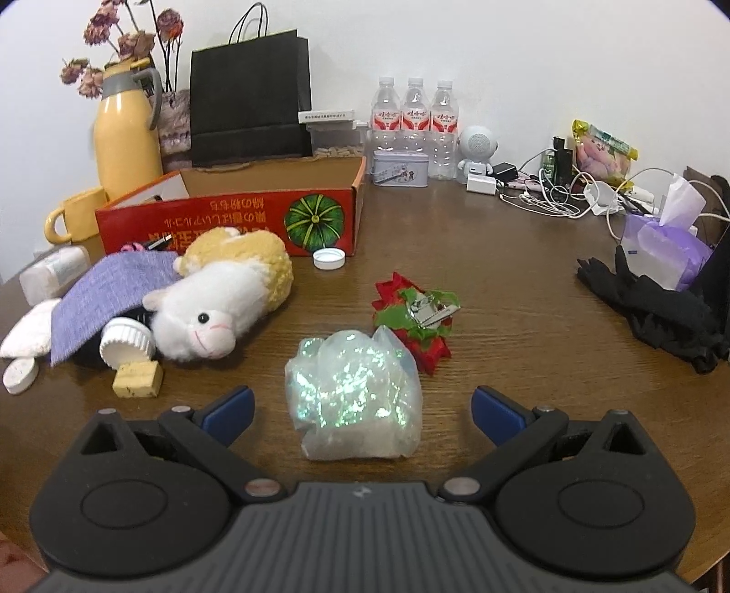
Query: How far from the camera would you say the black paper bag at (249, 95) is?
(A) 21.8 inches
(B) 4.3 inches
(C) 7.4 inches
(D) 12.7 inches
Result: (A)
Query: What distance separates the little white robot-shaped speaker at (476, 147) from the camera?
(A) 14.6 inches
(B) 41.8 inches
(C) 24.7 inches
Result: (C)
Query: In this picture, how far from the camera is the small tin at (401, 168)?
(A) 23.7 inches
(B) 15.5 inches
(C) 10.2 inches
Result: (A)
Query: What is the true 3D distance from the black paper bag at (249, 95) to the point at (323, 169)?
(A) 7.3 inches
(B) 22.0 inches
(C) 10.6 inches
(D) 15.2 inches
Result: (C)
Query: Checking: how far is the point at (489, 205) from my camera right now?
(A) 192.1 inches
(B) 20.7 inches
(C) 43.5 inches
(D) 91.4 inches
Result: (B)
